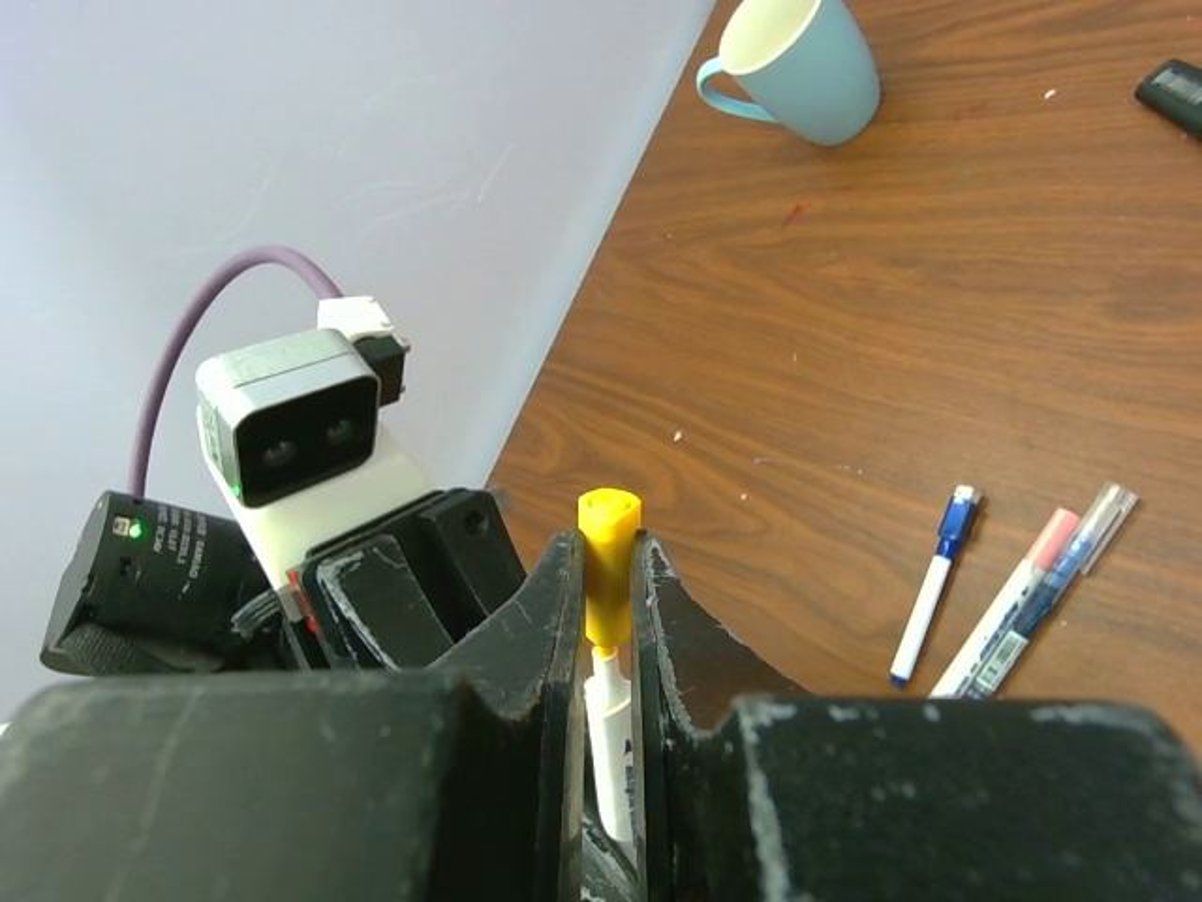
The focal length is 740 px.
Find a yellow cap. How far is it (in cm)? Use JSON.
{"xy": [607, 515], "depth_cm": 14.1}
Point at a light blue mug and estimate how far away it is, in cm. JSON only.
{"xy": [799, 55], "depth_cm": 47.6}
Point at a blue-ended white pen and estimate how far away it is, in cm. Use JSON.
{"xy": [962, 508], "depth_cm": 38.4}
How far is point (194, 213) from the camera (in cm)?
57.3
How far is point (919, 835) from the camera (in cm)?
3.0
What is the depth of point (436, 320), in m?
0.706
